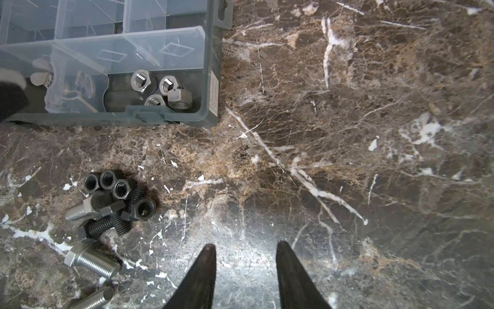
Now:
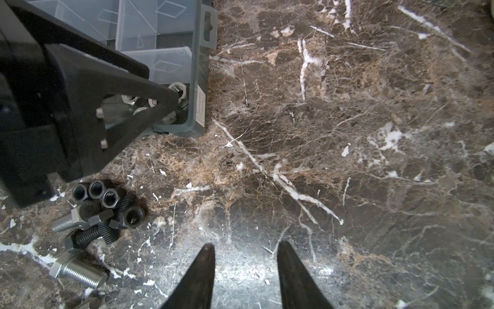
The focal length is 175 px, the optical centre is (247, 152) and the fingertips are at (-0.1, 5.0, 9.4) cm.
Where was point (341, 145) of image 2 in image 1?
[368, 138]
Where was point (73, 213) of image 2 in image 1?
[85, 204]
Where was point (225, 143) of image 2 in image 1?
[239, 134]
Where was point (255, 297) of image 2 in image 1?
[269, 295]
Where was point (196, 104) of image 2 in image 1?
[210, 91]
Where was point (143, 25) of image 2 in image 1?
[152, 5]
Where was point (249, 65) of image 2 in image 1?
[267, 48]
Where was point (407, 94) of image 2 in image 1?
[450, 80]
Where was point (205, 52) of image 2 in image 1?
[218, 35]
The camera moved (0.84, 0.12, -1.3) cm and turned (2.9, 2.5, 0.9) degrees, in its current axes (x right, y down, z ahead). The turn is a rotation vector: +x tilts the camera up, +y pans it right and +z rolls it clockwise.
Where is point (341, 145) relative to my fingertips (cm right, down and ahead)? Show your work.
In image 1: (368, 138)
Lens distortion: small
With the camera's turn undone = (368, 138) rotated by (-2.9, -2.5, -0.9) degrees = (357, 145)
Disparity in x = 357 - 341 = 16 px
Pixels from centre = 357 - 247 = 110 px
Depth = (focal length × move right - pixels from centre × move ahead) / disparity = (175 × 0.84 - 110 × (-1.3)) / 16 = (147 - (-143)) / 16 = 290 / 16 = 18.1 cm
Right of the camera = (x - centre x) × depth / focal length = (341 - 247) × 18.1 / 175 = 9.7 cm
Down from the camera = (y - centre y) × depth / focal length = (145 - 152) × 18.1 / 175 = -0.7 cm
From the fingertips = (right, down, depth) - fingertips = (9.7, -0.7, 18.1) - (-0.1, 5.0, 9.4) = (9.8, -5.7, 8.7) cm
Would the fingertips close on that exact spot? no
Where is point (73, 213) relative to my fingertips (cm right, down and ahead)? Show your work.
In image 1: (85, 204)
Lens distortion: small
With the camera's turn undone = (85, 204) rotated by (-2.9, -2.5, -0.9) degrees = (68, 219)
Disparity in y = 219 - 213 = 6 px, too small to triangulate
Estimated depth ≈ 18.5 cm
Right of the camera ≈ -18.5 cm
Down from the camera ≈ 6.1 cm
From the fingertips = (right, down, depth) - fingertips = (-18.5, 6.1, 18.5) - (-0.1, 5.0, 9.4) = (-18.4, 1.1, 9.1) cm
Would the fingertips close on that exact spot? no
